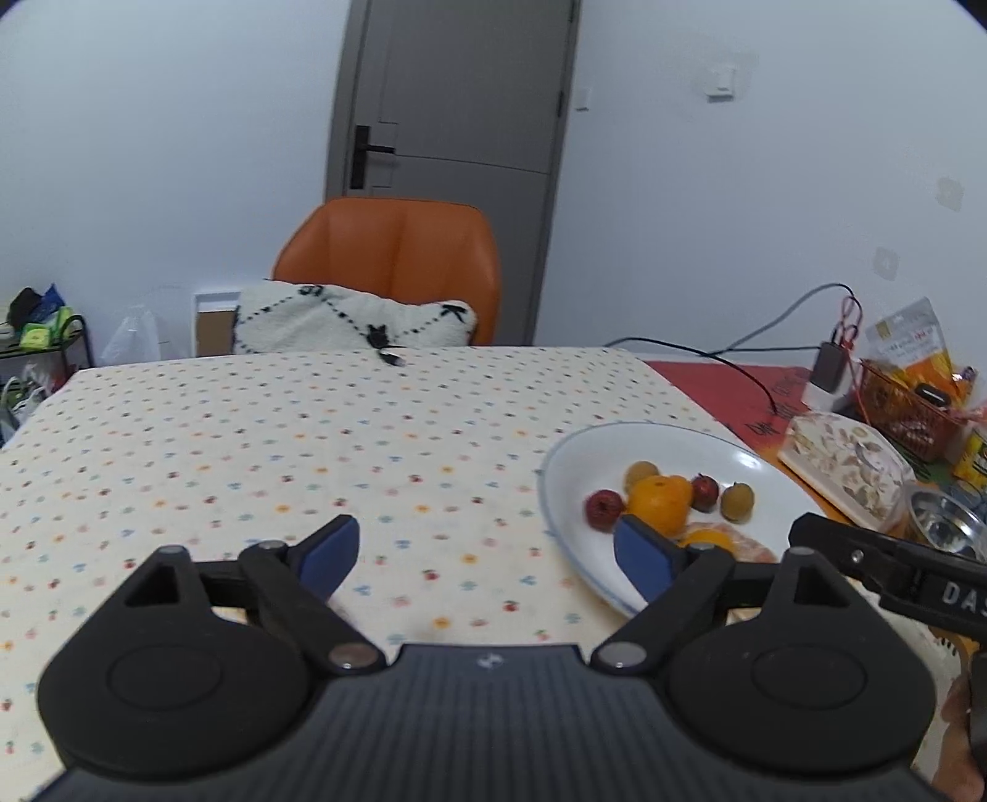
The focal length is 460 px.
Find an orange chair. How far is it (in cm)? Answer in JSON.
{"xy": [389, 266], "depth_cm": 90.2}
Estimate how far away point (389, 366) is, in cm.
46.5
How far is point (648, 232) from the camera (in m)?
1.193
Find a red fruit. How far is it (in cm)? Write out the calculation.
Pixel: (602, 509)
Edge pixels: (590, 527), (613, 491)
Apparent size = sqrt((613 - 590)^2 + (527 - 491)^2) = 43 px
Physical size: about 2.5 cm
Distance from the camera = focal length * physical size / apparent size = 460 * 2.5 / 43 = 26.7 cm
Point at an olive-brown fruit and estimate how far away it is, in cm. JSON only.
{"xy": [739, 501], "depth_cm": 27.9}
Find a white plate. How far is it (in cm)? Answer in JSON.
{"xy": [556, 469], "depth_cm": 27.2}
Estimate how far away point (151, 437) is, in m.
0.296
